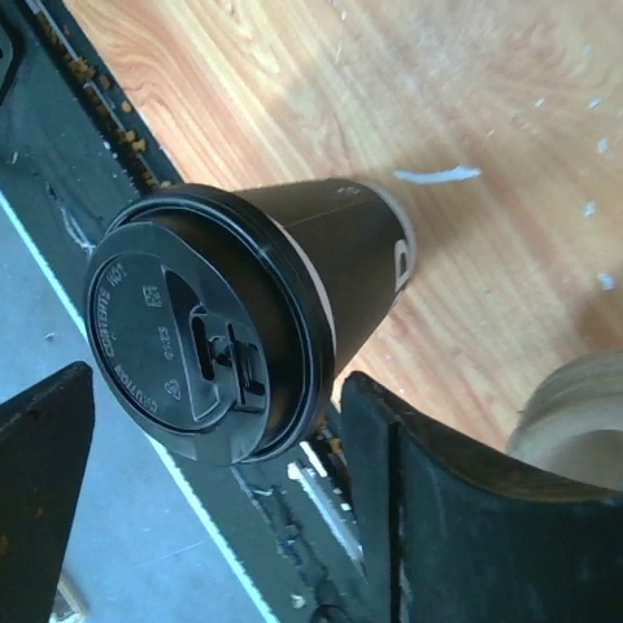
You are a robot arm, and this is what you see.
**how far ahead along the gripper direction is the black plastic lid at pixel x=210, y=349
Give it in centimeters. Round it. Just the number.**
1

